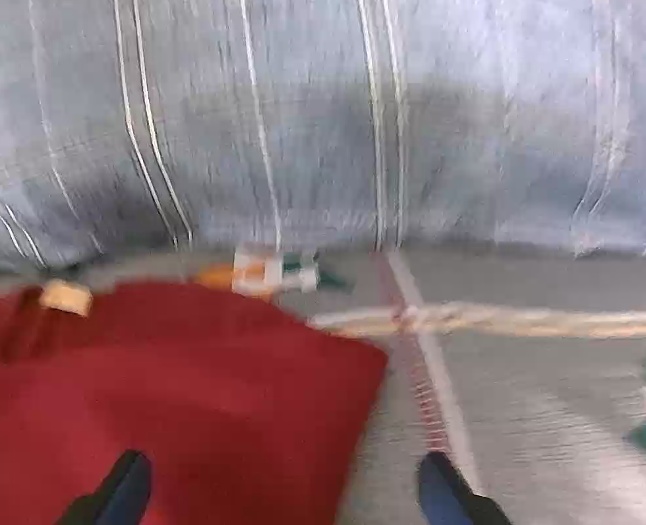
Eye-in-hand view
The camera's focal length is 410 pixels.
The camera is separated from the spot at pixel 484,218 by 26 centimeters.
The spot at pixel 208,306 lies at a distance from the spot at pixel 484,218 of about 19 centimeters.
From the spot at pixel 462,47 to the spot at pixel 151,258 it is 25 centimeters.
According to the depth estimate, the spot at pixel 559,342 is 18 centimeters from the camera.
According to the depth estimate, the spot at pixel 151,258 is 26 centimeters from the camera.
